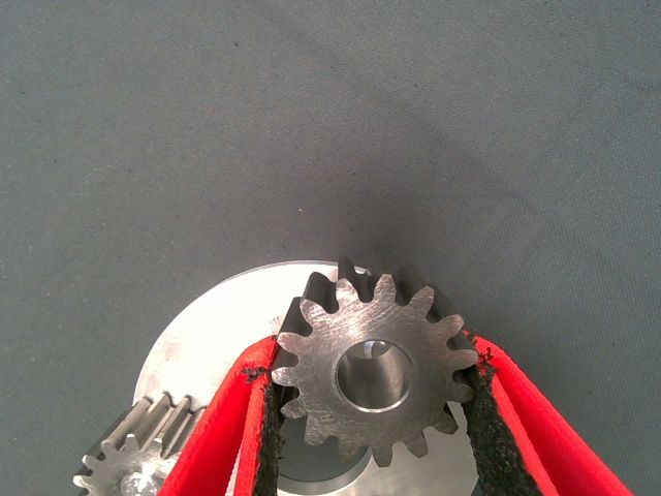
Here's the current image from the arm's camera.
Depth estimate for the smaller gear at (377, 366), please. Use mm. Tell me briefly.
I'd estimate 88 mm.
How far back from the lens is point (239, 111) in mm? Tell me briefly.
Close to 138 mm.
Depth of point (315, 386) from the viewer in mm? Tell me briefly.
The depth is 77 mm.
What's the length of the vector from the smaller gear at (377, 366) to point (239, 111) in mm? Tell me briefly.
The distance is about 99 mm.
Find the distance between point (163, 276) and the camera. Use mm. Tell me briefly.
I'd estimate 146 mm.
